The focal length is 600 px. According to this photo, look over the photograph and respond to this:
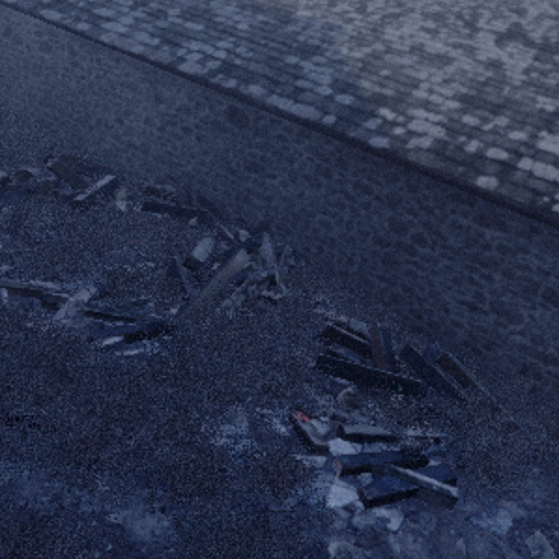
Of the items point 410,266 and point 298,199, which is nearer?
point 410,266

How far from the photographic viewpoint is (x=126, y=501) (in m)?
5.44

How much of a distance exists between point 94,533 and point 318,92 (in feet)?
27.0

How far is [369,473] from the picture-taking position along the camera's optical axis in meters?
6.52

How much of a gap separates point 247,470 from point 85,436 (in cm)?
147

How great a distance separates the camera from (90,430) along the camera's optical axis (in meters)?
5.67

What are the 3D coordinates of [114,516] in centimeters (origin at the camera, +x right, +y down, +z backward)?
(-124, 186, -541)

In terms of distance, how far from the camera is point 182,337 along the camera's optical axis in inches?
313

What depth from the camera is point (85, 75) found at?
14.8 m

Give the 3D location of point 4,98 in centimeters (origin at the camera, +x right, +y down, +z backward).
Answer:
(-702, -488, -1701)

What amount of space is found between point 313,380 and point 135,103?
866 cm

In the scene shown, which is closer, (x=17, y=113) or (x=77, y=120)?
(x=77, y=120)

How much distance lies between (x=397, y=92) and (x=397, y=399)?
577cm

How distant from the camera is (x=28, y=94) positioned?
16299 mm

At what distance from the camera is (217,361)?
7.33 m

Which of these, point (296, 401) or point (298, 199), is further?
point (298, 199)

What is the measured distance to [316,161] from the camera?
10835mm

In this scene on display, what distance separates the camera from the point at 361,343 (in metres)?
8.42

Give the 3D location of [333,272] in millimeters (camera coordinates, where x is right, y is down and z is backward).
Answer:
(1032, -171, -10904)

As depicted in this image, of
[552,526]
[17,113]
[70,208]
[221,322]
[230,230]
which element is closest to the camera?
[552,526]

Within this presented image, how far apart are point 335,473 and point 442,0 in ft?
33.2

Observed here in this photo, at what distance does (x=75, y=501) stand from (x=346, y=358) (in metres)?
3.74

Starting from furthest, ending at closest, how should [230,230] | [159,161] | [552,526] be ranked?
[159,161] > [230,230] > [552,526]
